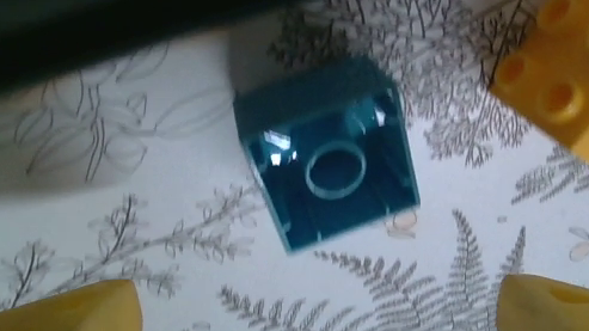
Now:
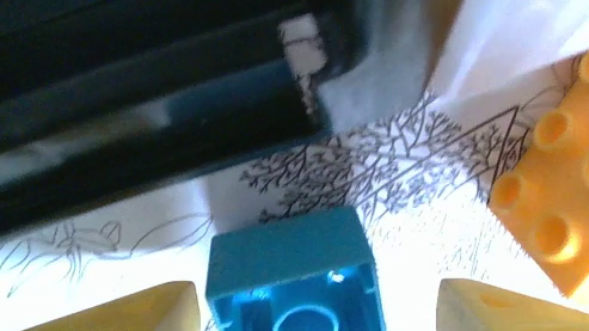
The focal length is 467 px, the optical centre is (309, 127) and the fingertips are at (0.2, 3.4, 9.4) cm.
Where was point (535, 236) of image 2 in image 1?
[540, 98]
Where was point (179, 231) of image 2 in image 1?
[203, 106]
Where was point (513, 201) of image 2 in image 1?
[516, 78]
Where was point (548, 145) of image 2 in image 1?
[552, 25]
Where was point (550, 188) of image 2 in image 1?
[553, 61]
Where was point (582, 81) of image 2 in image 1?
out of view
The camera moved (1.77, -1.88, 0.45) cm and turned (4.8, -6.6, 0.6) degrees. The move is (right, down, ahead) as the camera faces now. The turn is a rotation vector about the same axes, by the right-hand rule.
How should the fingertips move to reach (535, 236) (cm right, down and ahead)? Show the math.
Same point in image 1: (540, 98)
Lens distortion: small
Corrected for the turn = (540, 98) rotated by (-4.8, 6.6, -0.6) degrees = (611, 134)
Shift in y = 134 − 236 = -102 px
Pixels from centre = 134 − 127 = 7 px
Depth = (focal length × move down − pixels from centre × move ahead) / shift = (467 × (-1.88) − 7 × 0.45) / (-102) = (-877.96 − 3.15) / (-102) = -881.11 / (-102) = 8.6 cm
Right of the camera = (x − centre x) × depth / focal length = (535 − 309) × 8.6 / 467 = 4.2 cm
Down from the camera = (y − centre y) × depth / focal length = (236 − 127) × 8.6 / 467 = 2.0 cm
From the fingertips = (right, down, depth) − fingertips = (4.2, 2.0, 8.6) − (0.2, 3.4, 9.4) = (4.0, -1.4, -0.8) cm
Would the fingertips close on that exact spot? maybe
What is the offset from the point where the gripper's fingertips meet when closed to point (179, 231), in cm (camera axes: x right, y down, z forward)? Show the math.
Same point in image 1: (203, 106)
Lens distortion: small
Corrected for the turn = (203, 106) rotated by (-4.8, 6.6, -0.6) degrees = (258, 146)
Shift in y = 146 − 231 = -85 px
Pixels from centre = 146 − 127 = 19 px
Depth = (focal length × move down − pixels from centre × move ahead) / shift = (467 × (-1.88) − 19 × 0.45) / (-85) = (-877.96 − 8.55) / (-85) = -886.51 / (-85) = 10.4 cm
Right of the camera = (x − centre x) × depth / focal length = (179 − 309) × 10.4 / 467 = -2.9 cm
Down from the camera = (y − centre y) × depth / focal length = (231 − 127) × 10.4 / 467 = 2.3 cm
From the fingertips = (right, down, depth) − fingertips = (-2.9, 2.3, 10.4) − (0.2, 3.4, 9.4) = (-3.1, -1.1, 1.0) cm
Would the fingertips close on that exact spot? maybe
